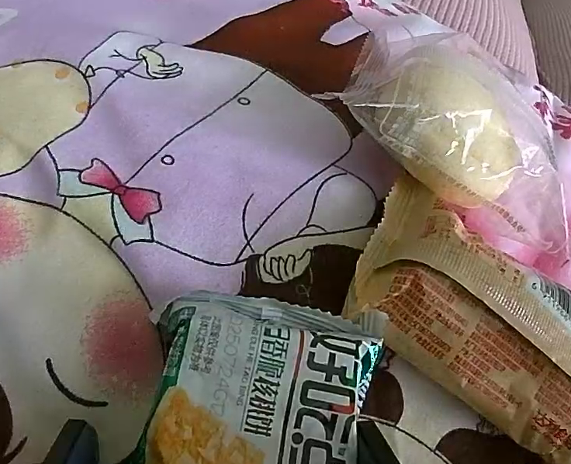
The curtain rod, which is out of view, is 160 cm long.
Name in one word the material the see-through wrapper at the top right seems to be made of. Plastic
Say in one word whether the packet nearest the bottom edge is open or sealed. Sealed
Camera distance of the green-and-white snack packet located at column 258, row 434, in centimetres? 9.7 cm
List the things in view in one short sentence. Three wrapped packets, one green and white, one orange-brown and one clear, lie on a cartoon-print fabric.
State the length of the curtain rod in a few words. 160 cm
